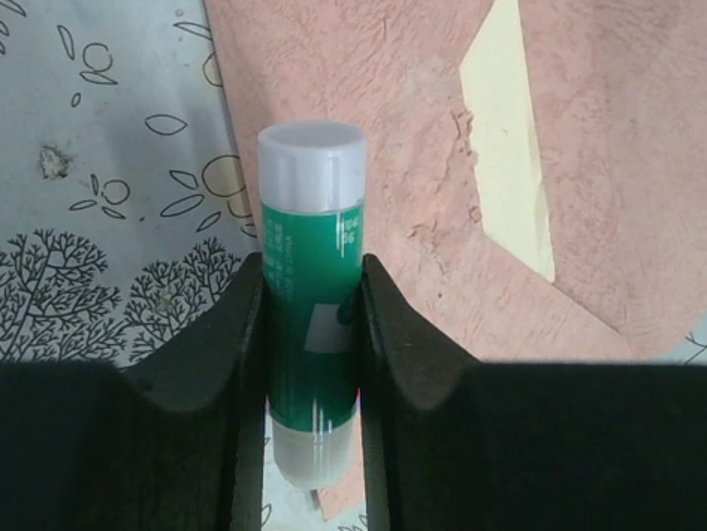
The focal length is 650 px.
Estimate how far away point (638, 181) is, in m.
0.195
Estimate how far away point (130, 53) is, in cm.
13.6
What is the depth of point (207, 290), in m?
0.149
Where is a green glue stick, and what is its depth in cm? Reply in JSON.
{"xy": [310, 150], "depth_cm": 10.9}
